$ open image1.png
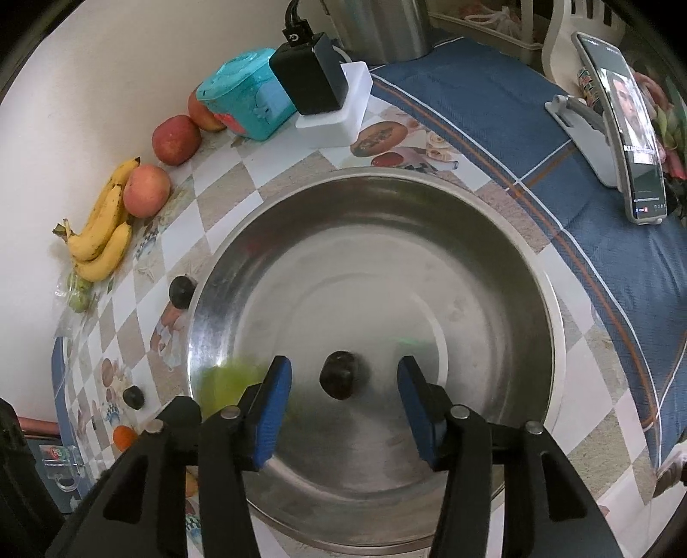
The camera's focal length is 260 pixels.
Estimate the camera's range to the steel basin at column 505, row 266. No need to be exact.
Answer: 5 inches
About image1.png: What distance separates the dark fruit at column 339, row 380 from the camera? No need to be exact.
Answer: 5 inches
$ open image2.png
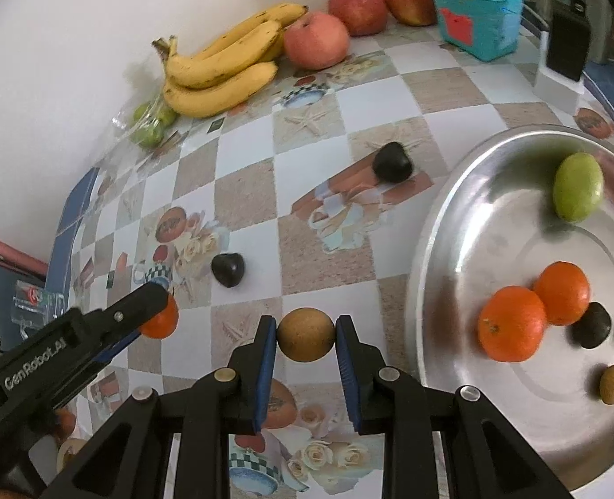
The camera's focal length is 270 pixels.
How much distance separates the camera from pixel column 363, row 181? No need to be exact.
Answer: 8 inches
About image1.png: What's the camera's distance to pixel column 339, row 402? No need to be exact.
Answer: 6 inches
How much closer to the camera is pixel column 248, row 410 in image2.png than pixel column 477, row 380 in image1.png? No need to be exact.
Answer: 3 inches
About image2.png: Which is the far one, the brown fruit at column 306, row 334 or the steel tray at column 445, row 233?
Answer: the steel tray
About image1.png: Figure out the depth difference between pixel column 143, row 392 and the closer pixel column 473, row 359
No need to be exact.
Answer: 3 inches
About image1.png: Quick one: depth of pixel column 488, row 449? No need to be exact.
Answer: 2 inches
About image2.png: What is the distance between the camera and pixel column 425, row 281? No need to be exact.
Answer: 5 inches
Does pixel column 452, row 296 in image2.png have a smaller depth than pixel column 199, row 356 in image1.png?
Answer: yes
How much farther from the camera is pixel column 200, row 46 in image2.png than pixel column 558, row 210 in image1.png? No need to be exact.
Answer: 7 inches
